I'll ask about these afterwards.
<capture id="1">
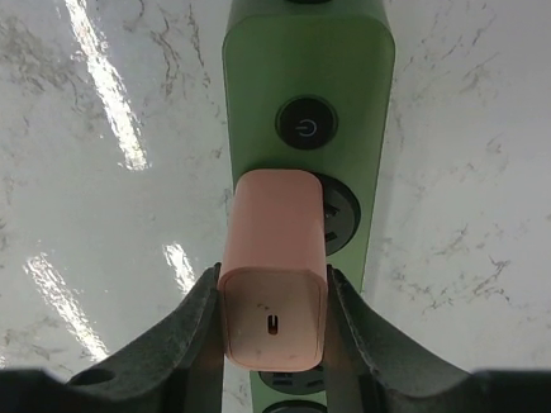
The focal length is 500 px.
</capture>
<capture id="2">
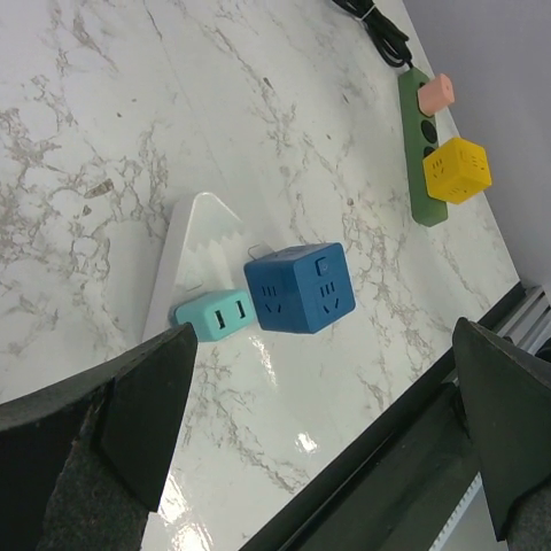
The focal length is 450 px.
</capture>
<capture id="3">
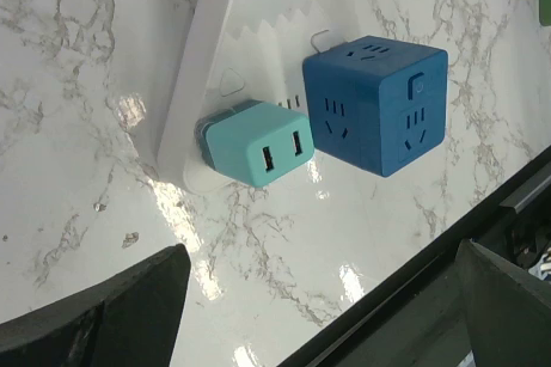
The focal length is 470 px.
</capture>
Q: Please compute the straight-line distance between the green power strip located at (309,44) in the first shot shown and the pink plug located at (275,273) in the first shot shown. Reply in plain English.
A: Close to 5.8 cm.
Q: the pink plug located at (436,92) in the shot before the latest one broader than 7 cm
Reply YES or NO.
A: NO
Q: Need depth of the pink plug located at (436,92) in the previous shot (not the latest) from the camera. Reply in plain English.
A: Roughly 62.8 cm from the viewpoint.
